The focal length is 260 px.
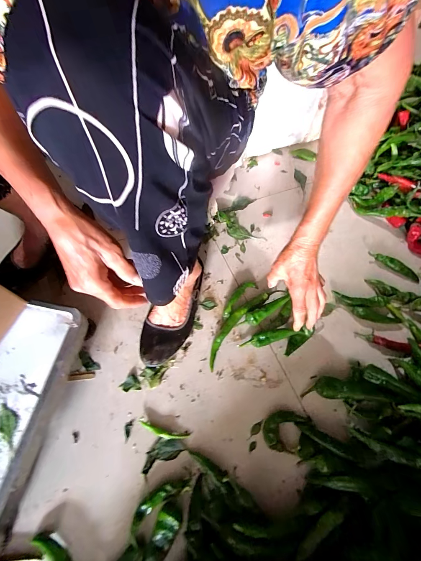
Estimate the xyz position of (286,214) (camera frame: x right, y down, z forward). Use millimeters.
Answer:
(198, -172, 683)

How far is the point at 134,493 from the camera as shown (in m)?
0.412

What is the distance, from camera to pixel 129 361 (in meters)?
0.504

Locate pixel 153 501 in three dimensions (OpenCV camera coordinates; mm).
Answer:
(-87, 336, 400)

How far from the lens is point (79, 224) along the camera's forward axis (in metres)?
0.278

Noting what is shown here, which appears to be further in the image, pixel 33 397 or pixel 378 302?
pixel 378 302

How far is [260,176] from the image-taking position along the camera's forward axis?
74.7cm

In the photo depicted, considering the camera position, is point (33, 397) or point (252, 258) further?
point (252, 258)

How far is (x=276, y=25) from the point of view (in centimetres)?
18.5

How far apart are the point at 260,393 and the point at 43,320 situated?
1.303 ft

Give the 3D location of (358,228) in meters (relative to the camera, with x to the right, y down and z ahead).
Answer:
(0.375, -0.133, 0.668)

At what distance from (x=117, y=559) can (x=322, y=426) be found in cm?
37.2

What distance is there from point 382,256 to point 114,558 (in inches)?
29.33

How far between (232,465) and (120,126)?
50.2 centimetres

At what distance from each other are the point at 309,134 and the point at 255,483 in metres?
0.869

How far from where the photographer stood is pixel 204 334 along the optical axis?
1.760ft

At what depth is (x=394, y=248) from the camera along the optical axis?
653 mm

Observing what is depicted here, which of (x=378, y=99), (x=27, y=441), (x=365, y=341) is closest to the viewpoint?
(x=378, y=99)

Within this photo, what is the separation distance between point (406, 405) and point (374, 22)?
0.500 m

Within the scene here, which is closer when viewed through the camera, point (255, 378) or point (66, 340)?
point (66, 340)

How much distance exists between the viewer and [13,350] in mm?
411

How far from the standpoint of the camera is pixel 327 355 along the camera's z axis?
53.6 centimetres

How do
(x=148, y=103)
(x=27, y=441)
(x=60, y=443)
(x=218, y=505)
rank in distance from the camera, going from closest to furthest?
(x=148, y=103), (x=27, y=441), (x=218, y=505), (x=60, y=443)
